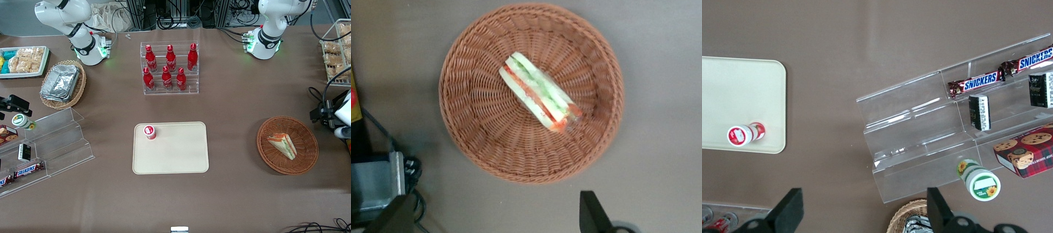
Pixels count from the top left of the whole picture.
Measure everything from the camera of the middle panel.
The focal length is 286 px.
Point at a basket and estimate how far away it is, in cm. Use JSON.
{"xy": [471, 131], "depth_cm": 50.2}
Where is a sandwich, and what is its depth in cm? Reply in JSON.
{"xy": [538, 92], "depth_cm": 40.3}
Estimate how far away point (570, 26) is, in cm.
43.1
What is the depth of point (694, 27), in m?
0.468
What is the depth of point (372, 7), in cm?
49.3
